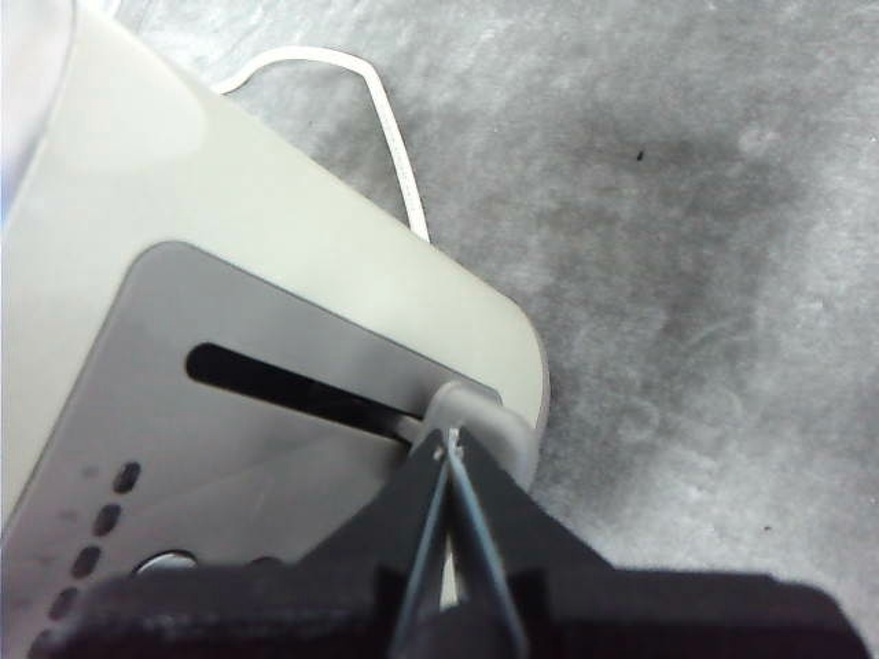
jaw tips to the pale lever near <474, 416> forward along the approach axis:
16 millimeters
